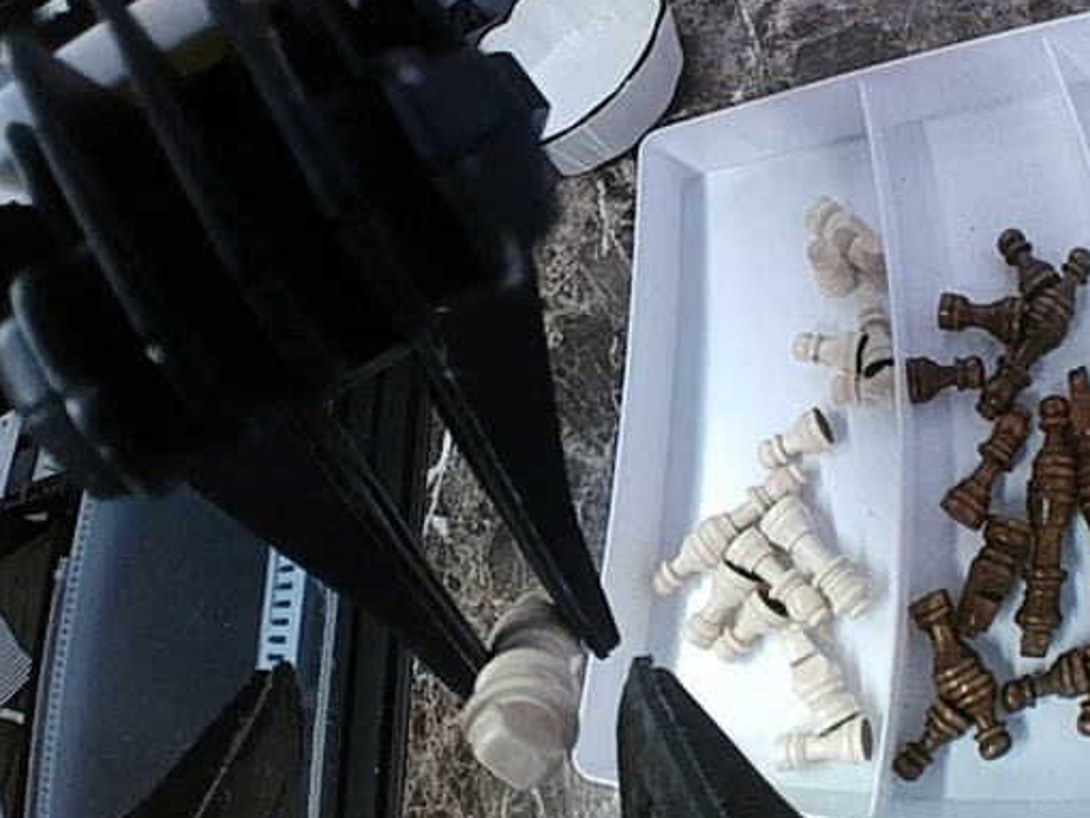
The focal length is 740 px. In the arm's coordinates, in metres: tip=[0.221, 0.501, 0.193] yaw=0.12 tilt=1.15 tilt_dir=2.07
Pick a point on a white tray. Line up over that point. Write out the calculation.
White tray: at (1031, 127)
Spot straight below the gripper: (477, 707)
Gap right in the image: about 0.151 m
Gap up in the image: about 0.181 m
Image right, in the arm's axes = (cos(yaw), sin(yaw)) = (cos(0.12), sin(0.12)) = (0.993, 0.120)
Image up, in the arm's axes = (-sin(yaw), cos(yaw)) = (-0.120, 0.993)
Move = gap right * image right + gap up * image up = 0.151 * (0.993, 0.120) + 0.181 * (-0.120, 0.993) = (0.128, 0.198) m
New position = tip + move = (0.221, 0.501) + (0.128, 0.198) = (0.349, 0.699) m
Distance to move = sqrt(0.128^2 + 0.198^2) = 0.236 m
Lined up before the move (within 0.02 m)? 0.236 >= 0.02, so no
